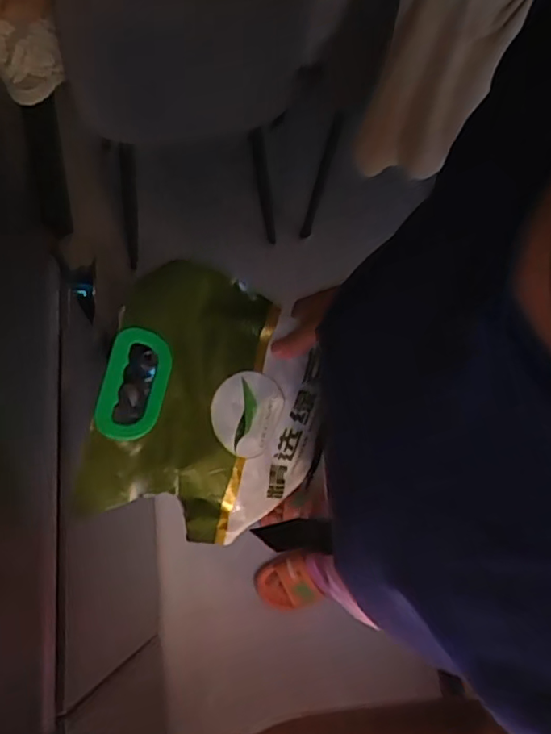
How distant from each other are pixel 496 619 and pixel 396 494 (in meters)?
0.068

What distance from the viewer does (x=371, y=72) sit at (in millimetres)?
1147

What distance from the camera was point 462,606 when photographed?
0.247 metres

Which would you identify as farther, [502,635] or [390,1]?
[390,1]

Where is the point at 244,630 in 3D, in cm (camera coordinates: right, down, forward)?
(-8.1, 69.3, 152.0)

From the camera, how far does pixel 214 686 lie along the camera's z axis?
146.2cm

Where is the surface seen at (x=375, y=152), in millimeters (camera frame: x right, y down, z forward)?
(200, -429, 1153)

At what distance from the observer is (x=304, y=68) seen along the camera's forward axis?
3.529ft

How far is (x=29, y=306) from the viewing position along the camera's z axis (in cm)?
66.5

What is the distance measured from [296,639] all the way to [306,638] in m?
0.028

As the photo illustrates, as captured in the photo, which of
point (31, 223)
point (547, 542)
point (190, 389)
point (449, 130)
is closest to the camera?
point (547, 542)

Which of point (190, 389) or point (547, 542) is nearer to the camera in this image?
point (547, 542)

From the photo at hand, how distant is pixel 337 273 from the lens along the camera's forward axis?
156.6 cm

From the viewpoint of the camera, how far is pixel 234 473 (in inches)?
21.23

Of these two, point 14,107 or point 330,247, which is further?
point 330,247

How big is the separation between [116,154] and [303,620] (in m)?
1.249

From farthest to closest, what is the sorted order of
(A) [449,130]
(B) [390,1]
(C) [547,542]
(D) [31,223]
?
(D) [31,223]
(A) [449,130]
(B) [390,1]
(C) [547,542]

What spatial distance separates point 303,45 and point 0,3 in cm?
50.5

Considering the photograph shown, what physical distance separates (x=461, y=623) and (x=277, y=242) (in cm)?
133.4

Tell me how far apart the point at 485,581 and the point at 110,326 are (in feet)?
4.087

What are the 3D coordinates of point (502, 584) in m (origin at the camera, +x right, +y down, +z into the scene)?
(0.089, 0.085, 0.229)

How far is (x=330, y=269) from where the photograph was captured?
1.564 m

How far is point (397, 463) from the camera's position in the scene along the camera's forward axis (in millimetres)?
278
